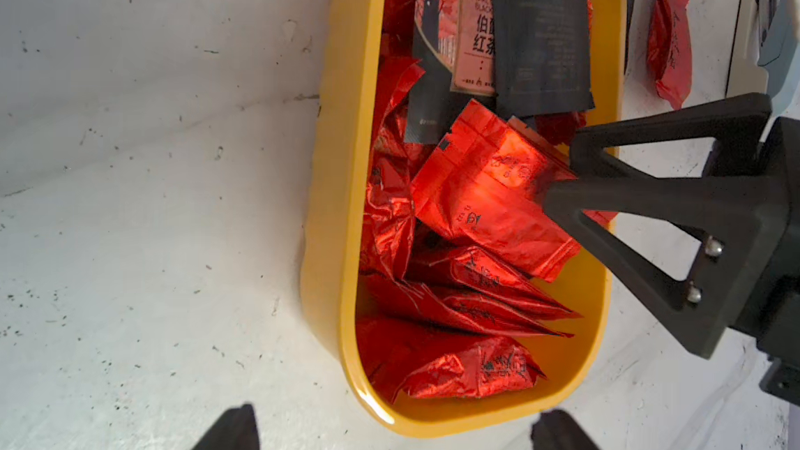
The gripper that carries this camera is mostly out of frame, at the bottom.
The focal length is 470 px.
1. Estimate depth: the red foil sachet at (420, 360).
Approximately 189 mm.
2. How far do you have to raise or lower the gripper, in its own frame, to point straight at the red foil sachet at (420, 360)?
61 mm down.
